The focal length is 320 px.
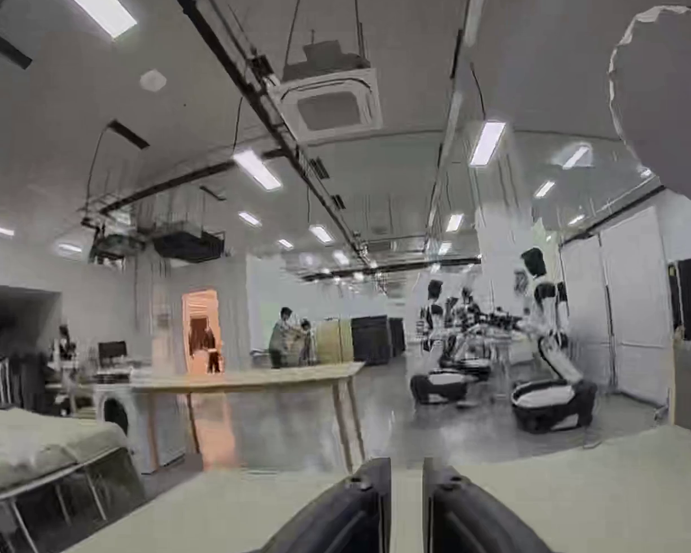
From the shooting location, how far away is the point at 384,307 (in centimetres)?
859.4

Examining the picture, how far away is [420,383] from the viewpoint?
142.84 inches

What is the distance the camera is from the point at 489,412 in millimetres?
2881

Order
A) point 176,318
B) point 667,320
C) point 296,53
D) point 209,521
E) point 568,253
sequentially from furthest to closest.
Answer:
1. point 176,318
2. point 296,53
3. point 568,253
4. point 667,320
5. point 209,521

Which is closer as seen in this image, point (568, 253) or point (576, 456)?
point (576, 456)

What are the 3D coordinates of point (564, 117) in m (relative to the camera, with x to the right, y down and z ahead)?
(4.590, -3.769, 5.479)

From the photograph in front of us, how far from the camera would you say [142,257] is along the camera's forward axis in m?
7.299

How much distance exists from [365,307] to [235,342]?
3.512 meters

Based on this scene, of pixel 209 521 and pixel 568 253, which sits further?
pixel 568 253

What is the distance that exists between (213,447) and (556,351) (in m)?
3.431

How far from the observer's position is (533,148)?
21.806 feet

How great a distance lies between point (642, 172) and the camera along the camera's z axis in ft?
20.189

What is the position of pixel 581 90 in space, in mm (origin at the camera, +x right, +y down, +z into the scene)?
(4310, -3928, 4491)

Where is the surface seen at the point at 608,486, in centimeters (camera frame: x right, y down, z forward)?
(70.6, 56.9, 53.6)

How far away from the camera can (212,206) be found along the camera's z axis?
8.817 meters

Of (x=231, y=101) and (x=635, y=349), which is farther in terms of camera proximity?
(x=231, y=101)

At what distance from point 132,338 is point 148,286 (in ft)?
4.319

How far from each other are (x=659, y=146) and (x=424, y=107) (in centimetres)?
554.3

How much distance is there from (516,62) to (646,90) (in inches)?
188.58

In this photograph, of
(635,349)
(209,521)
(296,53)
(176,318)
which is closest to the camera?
(209,521)

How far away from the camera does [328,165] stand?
7.794 m

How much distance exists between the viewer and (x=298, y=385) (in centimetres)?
187.4

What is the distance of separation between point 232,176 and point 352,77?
19.468 ft
